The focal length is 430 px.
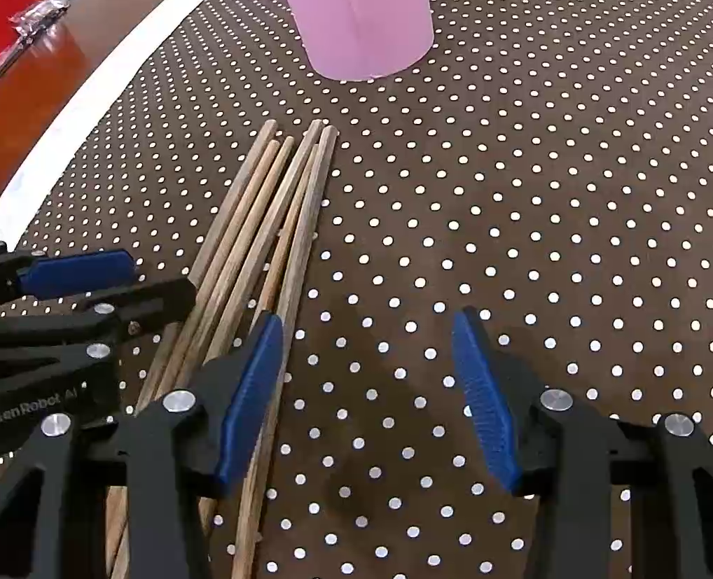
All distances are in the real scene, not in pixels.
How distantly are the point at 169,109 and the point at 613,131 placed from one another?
0.286 metres

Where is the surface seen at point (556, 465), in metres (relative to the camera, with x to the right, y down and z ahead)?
(0.035, 0.033, 0.069)

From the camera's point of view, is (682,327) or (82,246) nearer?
(682,327)

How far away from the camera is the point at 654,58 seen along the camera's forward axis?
0.195 meters

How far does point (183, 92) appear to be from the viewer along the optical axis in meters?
0.277

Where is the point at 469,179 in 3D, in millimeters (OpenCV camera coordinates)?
(52, -49, 190)

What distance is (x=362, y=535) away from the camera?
0.441 feet

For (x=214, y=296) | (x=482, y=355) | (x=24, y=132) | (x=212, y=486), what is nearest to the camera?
(x=212, y=486)

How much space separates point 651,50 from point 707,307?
17.7 cm

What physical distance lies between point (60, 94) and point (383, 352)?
1.418 ft

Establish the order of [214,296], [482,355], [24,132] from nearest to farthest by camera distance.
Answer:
[482,355], [214,296], [24,132]

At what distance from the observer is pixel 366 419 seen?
0.154 meters

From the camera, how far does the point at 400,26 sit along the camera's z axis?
0.206 m

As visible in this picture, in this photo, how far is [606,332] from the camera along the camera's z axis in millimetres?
145

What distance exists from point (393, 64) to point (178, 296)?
175 millimetres

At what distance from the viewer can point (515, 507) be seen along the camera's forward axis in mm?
126

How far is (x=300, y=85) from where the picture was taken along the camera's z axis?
0.249 m

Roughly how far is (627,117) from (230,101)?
0.243 metres

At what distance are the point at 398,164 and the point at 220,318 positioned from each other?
0.361 feet

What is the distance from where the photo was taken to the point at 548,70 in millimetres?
210

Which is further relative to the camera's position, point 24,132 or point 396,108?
point 24,132

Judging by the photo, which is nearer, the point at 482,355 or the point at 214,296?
the point at 482,355

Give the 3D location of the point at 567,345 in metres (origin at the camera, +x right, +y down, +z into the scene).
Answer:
(0.078, 0.023, 0.148)
